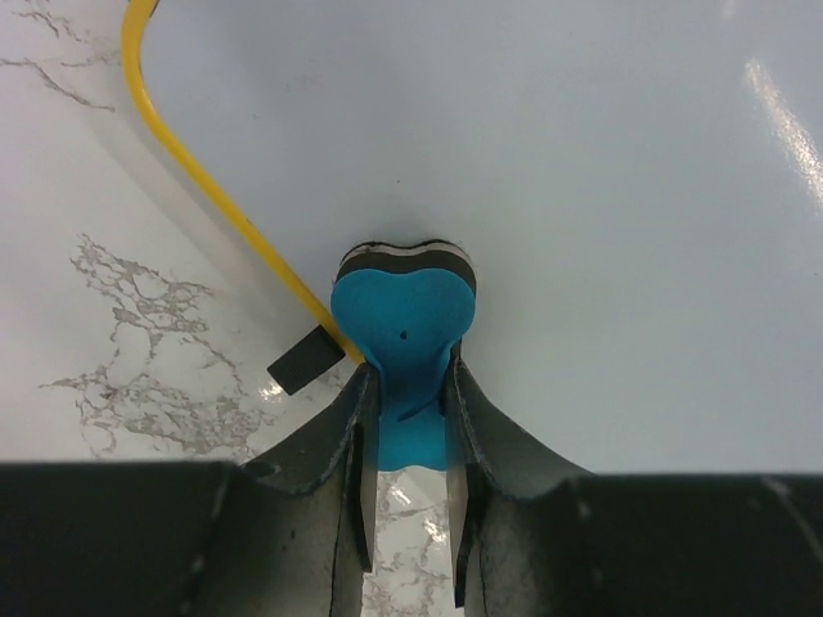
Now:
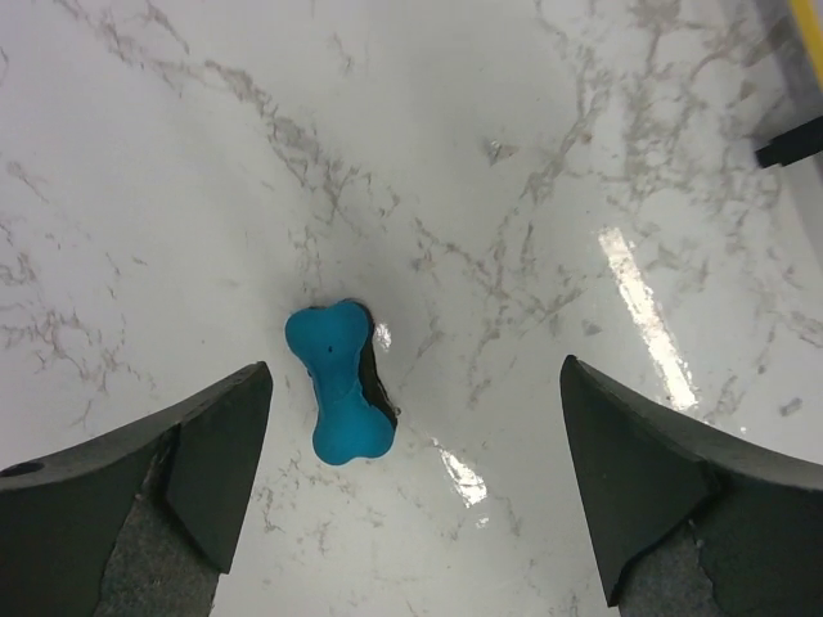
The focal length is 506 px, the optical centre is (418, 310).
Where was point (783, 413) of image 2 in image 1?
out of view
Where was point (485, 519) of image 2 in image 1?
out of view
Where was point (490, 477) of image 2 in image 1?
out of view
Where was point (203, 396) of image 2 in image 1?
on the gripper
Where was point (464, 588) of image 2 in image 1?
out of view
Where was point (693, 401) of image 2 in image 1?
out of view
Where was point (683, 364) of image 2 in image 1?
out of view
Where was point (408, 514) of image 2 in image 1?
out of view
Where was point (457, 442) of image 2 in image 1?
out of view
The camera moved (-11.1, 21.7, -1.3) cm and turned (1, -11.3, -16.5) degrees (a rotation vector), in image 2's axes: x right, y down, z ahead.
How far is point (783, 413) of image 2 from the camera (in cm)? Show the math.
Same point in image 1: out of view, so can't triangulate
Depth by eye ≈ 24.0 cm
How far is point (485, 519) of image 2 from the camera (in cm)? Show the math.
Same point in image 1: out of view, so can't triangulate
Depth by eye ≈ 25.2 cm
